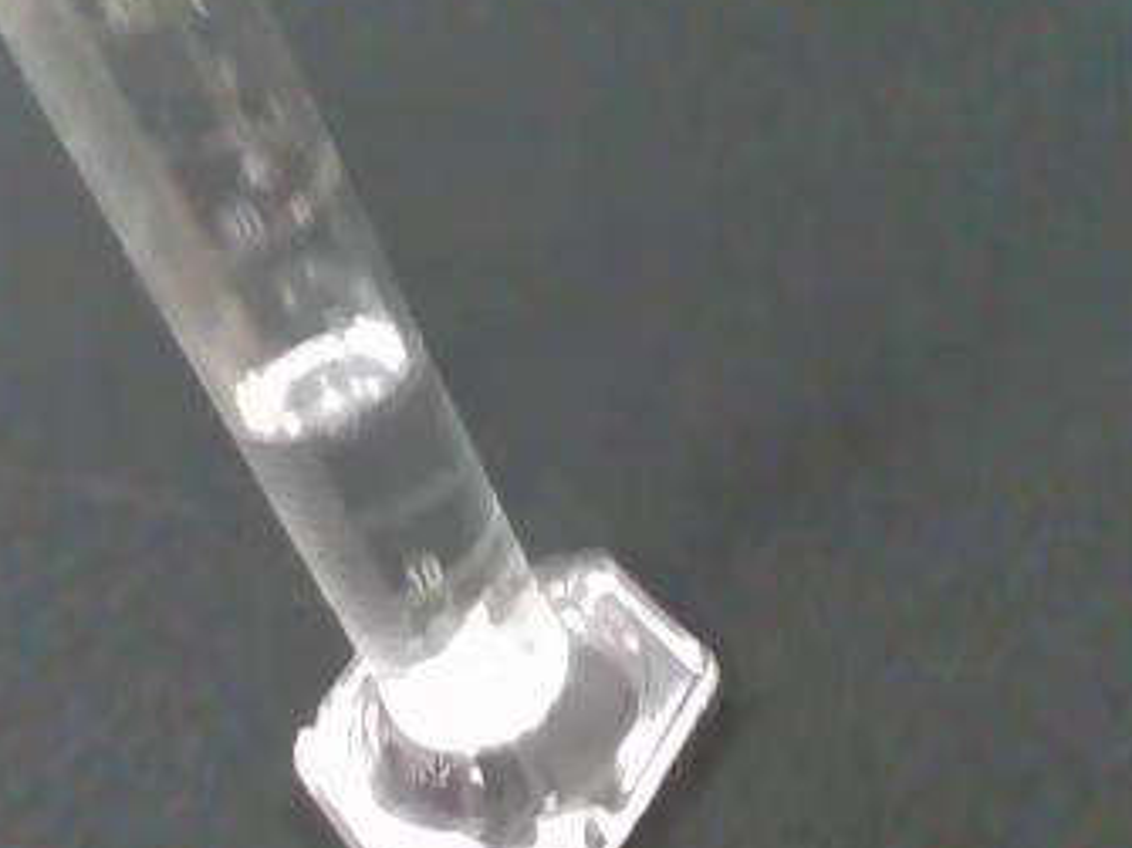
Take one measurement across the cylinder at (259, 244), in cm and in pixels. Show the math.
Physical size ~ 2.6 cm
Edges: (156, 303), (350, 193)
Size in pixels = sqrt((350 - 156)**2 + (303 - 193)**2) = 223 px
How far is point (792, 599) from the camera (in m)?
0.295
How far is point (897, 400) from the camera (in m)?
0.316
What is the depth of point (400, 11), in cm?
45.0
